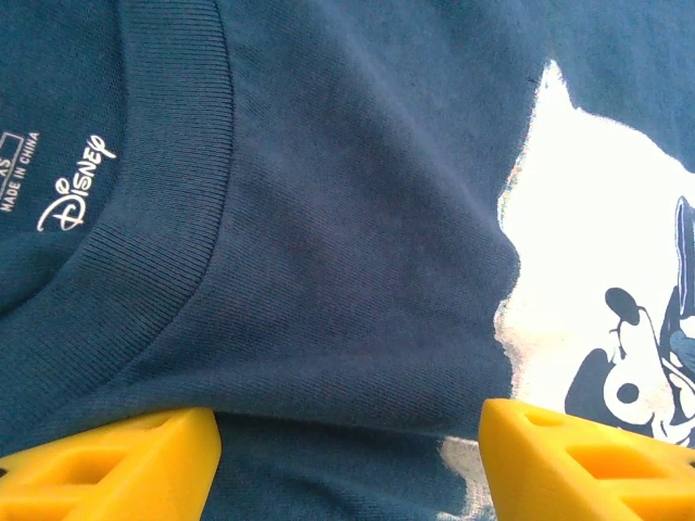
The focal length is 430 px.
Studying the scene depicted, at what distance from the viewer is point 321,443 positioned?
100 millimetres

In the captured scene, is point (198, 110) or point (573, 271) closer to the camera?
point (198, 110)

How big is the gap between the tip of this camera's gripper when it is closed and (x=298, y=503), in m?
0.023

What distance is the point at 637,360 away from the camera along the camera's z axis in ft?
0.488

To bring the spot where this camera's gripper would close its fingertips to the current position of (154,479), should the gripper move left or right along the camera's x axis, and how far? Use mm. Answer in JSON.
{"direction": "left", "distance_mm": 31}

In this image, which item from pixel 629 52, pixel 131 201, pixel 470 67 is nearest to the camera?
pixel 131 201

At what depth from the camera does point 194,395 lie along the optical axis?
0.277 ft

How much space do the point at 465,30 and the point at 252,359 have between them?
0.113 metres

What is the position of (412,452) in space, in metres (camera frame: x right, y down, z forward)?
(0.018, 0.050, 0.111)

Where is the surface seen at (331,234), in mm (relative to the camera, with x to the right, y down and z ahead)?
(-2, -6, 102)

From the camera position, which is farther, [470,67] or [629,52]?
[629,52]

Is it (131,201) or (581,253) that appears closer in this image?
(131,201)

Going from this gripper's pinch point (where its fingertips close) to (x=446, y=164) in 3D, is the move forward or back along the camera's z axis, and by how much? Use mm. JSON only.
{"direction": "forward", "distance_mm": 27}

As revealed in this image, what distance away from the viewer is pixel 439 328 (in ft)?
0.373

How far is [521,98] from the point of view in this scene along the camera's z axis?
0.438 feet

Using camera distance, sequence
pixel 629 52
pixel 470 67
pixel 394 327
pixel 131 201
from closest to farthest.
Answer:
pixel 131 201 → pixel 394 327 → pixel 470 67 → pixel 629 52

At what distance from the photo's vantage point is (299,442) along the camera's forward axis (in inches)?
3.88

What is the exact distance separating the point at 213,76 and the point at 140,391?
67 mm

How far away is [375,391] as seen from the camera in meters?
0.097

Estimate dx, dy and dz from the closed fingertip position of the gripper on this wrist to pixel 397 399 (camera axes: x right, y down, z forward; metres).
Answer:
(0.012, -0.003, 0.007)

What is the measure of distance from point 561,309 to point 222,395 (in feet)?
0.348

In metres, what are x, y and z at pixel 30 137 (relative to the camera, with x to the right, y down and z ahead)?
(-0.060, -0.024, 0.081)

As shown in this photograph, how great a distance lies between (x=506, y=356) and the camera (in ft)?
0.404

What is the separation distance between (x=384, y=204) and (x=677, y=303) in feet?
0.423

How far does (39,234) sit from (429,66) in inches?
4.18

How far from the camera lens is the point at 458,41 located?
127mm

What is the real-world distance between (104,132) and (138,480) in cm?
6.6
